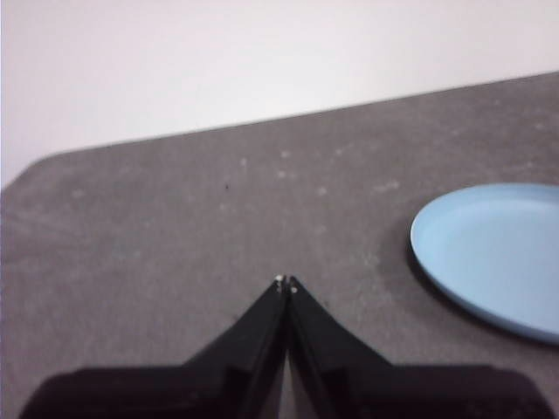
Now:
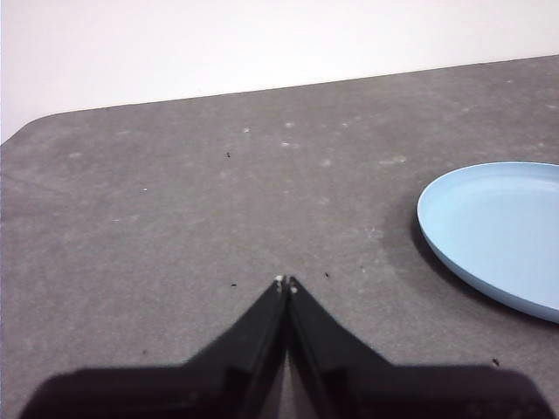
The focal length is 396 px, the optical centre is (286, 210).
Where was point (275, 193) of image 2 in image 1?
[273, 223]
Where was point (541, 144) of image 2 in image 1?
[529, 164]
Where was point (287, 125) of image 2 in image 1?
[283, 155]
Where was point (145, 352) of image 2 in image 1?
hidden
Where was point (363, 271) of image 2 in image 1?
[361, 298]
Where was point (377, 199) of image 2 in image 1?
[373, 225]
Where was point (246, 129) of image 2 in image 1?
[244, 161]
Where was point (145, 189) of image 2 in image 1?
[147, 225]
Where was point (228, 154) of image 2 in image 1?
[227, 187]
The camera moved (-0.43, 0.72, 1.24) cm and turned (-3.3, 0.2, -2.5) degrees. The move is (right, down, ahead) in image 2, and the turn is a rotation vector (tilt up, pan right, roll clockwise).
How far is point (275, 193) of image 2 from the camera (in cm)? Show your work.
In image 1: (273, 223)
Lens distortion: small
Without the rotation = (273, 223) rotated by (3.3, -0.2, 2.5) degrees = (272, 200)
Parallax in y = 200 - 193 = 7 px, too small to triangulate
Depth by eye ≈ 42.4 cm
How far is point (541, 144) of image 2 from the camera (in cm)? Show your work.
In image 1: (529, 164)
Lens distortion: small
Without the rotation = (529, 164) rotated by (3.3, -0.2, 2.5) degrees = (531, 152)
Parallax in x = 531 - 541 = -10 px
Pixels from centre = 531 - 286 = 245 px
Depth = (focal length * move right - pixels from centre * move ahead) / parallax = (396 * (-0.43) - 245 * 1.24) / (-10) = (-170.28 - 303.8) / (-10) = -474.08 / (-10) = 47.4 cm
